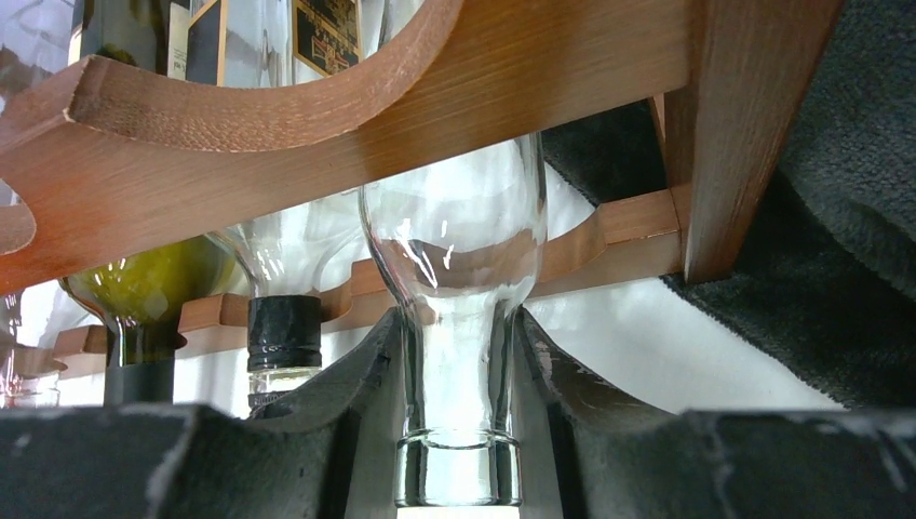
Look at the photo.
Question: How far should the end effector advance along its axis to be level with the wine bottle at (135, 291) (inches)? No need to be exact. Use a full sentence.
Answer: Looking down the gripper's axis, the fingertips are behind the wine bottle at (135, 291) by 2 in.

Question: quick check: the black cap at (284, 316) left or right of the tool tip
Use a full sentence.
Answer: Measured against the claw, the black cap at (284, 316) lies left.

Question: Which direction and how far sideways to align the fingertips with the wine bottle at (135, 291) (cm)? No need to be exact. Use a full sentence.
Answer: Laterally, the wine bottle at (135, 291) lies away from the gripper tips by 15 cm left.

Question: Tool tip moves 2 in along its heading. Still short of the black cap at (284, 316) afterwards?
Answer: no

